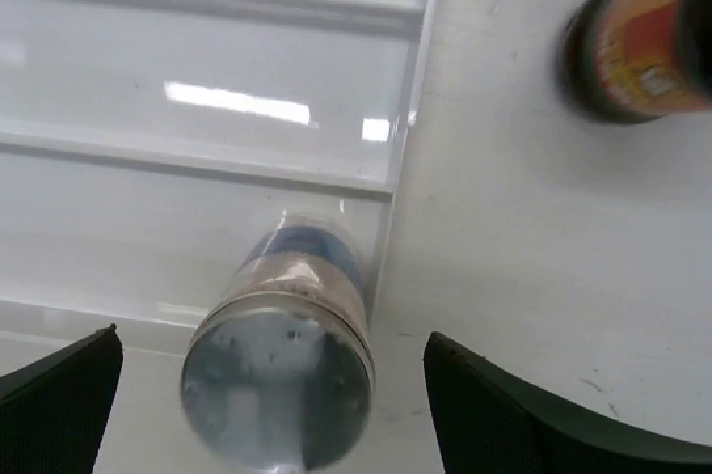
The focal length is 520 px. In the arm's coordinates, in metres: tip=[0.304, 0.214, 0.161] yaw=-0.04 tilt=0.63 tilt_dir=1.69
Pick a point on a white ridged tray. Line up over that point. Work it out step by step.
White ridged tray: pixel (98, 128)
Going straight down, the gripper lands at: (271, 343)
Error right in the picture ≈ -0.118 m
Error up in the picture ≈ 0.064 m
Picture right, in the arm's axes = (cos(yaw), sin(yaw)) = (cos(-0.04), sin(-0.04)) = (0.999, -0.040)
Picture up, in the arm's axes = (-sin(yaw), cos(yaw)) = (0.040, 0.999)
Move = error right · picture right + error up · picture up = -0.118 · (0.999, -0.040) + 0.064 · (0.040, 0.999) = (-0.115, 0.069) m
Goal = tip + move = (0.304, 0.214) + (-0.115, 0.069) = (0.189, 0.283) m
Length of the move = √((-0.115)² + 0.069²) = 0.134 m
Lined up before the move (within 0.02 m)? 0.134 ≥ 0.02, so no
